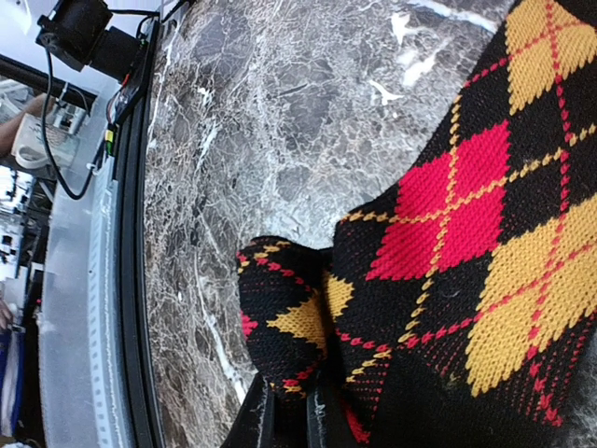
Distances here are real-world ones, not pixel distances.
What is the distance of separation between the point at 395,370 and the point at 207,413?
10.0 cm

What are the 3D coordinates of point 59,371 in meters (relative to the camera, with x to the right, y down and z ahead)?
(-0.315, 0.200, 0.326)

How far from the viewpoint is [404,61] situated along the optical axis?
10.6cm

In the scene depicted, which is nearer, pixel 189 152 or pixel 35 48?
pixel 189 152

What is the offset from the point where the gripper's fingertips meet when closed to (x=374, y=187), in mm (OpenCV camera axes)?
(28, -64, 10)

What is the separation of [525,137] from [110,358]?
0.27 m

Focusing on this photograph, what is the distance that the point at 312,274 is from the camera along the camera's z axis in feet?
0.30

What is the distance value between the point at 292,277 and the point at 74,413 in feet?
1.17

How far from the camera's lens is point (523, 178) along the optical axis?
67 mm

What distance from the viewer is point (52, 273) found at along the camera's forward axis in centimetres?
44.6

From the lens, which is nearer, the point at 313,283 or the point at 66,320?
the point at 313,283

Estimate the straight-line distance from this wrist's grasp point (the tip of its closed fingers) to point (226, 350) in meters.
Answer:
0.05

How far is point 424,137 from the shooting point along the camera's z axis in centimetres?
9.5

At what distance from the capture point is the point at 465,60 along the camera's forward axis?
0.293 ft

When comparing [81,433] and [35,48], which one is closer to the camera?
[81,433]

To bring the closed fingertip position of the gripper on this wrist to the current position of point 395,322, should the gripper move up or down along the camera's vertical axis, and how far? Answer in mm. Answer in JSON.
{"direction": "up", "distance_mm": 27}

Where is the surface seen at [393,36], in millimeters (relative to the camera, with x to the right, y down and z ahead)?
(43, -77, 112)

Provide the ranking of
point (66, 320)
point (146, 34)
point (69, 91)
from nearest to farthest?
point (66, 320)
point (146, 34)
point (69, 91)

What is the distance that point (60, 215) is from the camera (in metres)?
0.50

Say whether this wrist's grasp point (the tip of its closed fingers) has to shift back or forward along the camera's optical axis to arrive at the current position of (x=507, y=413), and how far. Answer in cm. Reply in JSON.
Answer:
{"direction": "back", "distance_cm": 4.5}

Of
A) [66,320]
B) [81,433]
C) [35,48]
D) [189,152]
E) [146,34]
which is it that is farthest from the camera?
[35,48]

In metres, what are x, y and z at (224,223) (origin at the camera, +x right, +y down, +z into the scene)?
(-0.031, -0.001, 0.151)

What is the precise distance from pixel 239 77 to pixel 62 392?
1.404 feet

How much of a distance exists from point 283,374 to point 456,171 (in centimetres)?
7.3

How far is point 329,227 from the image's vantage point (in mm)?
111

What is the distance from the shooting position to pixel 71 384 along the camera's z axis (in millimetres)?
274

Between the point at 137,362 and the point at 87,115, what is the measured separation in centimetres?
64.2
